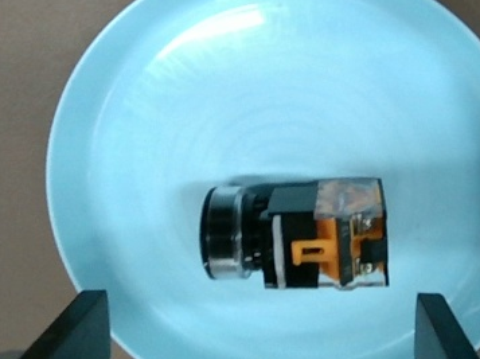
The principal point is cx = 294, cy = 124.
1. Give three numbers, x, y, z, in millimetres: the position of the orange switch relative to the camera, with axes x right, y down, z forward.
(1, 37, 178)
